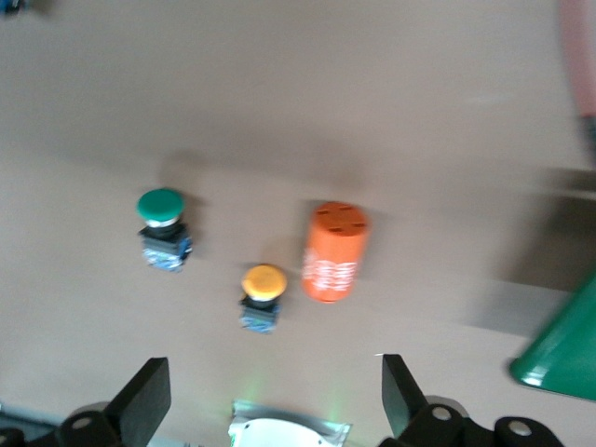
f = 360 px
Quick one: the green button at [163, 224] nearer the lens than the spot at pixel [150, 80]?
No.

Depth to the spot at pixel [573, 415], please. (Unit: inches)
The camera is 17.5 in from the spot at pixel [573, 415].

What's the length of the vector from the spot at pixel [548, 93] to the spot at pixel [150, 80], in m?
Straight line: 0.268 m.

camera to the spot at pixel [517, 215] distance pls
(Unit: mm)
That's 279 mm.

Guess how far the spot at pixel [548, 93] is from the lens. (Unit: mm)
It's about 223 mm away.

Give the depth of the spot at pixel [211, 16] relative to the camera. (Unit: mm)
The depth is 228 mm.

